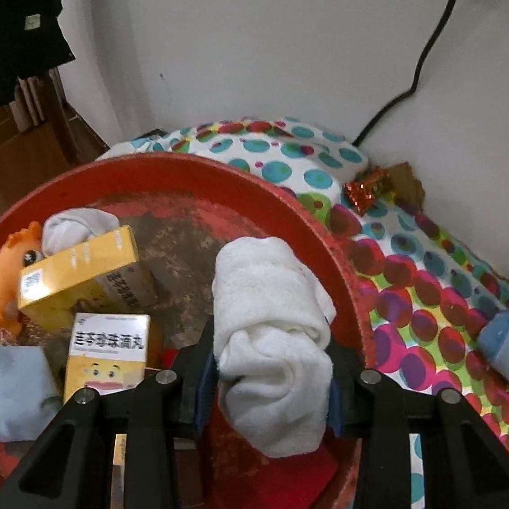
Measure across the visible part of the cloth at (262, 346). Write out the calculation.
Actual size ≈ 3.9 cm
Edges: (213, 348), (326, 345)
Apparent size = √((326 - 213)² + (348 - 345)²) = 113 px
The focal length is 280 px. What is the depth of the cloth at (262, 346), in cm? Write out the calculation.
Distance from the camera = focal length × actual size / apparent size = 280 × 3.9 / 113 = 9.7 cm
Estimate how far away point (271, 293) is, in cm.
9.7
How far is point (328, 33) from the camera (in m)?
0.215
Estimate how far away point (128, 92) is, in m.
0.645
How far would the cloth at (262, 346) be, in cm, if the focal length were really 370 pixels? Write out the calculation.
Distance from the camera = focal length × actual size / apparent size = 370 × 3.9 / 113 = 12.8 cm
